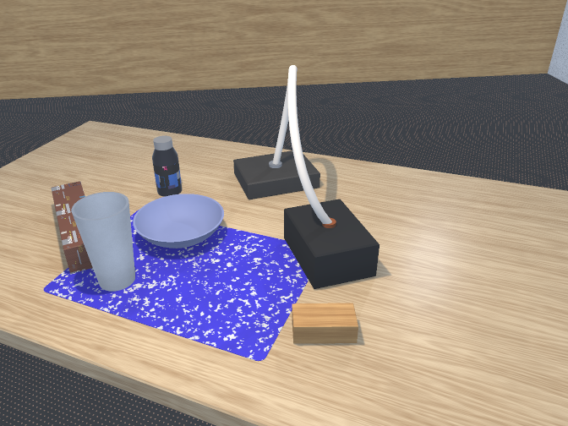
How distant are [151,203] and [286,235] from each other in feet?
0.70

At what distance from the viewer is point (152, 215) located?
29.54 inches

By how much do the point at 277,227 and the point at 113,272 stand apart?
25.3 cm

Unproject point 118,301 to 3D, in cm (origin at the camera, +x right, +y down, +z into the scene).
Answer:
(-20.5, 11.0, 61.2)

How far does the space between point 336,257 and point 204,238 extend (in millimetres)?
190

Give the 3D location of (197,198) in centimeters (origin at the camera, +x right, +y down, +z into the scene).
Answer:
(-13.4, -2.3, 77.2)

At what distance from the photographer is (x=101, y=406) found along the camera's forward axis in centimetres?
130.8

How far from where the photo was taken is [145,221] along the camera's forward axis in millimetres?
735

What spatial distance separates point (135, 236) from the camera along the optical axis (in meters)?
0.73

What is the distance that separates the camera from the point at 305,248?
63.5 cm

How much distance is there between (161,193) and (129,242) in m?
0.23

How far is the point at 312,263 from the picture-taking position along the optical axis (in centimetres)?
61.9

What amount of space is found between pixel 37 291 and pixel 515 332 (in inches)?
22.72

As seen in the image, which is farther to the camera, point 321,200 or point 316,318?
point 321,200

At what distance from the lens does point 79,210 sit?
598 millimetres

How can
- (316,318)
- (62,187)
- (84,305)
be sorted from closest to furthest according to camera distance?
(316,318)
(84,305)
(62,187)

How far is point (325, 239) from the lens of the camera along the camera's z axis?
634mm

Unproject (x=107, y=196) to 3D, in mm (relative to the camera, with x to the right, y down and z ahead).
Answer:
(-221, -21, 617)

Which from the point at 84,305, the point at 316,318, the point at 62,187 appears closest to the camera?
the point at 316,318

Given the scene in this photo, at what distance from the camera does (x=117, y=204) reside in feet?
2.03

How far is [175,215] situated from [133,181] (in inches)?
6.54

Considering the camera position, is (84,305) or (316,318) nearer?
(316,318)
